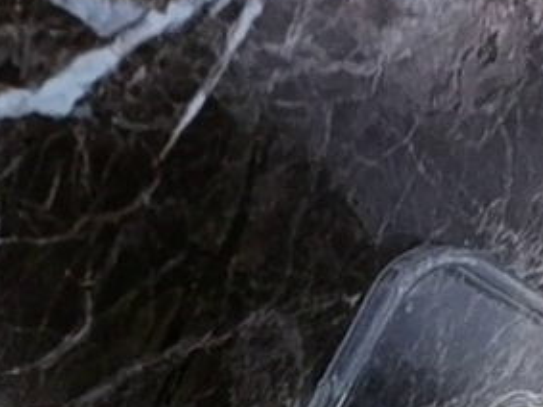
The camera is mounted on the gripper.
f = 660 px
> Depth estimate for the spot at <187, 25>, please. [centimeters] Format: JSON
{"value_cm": 11}
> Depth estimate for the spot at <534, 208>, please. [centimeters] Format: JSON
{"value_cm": 12}
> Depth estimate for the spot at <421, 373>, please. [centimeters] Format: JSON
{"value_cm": 12}
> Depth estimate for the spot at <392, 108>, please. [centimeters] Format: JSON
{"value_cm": 12}
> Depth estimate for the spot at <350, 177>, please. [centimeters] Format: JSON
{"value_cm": 12}
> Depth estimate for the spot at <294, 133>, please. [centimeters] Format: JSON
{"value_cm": 12}
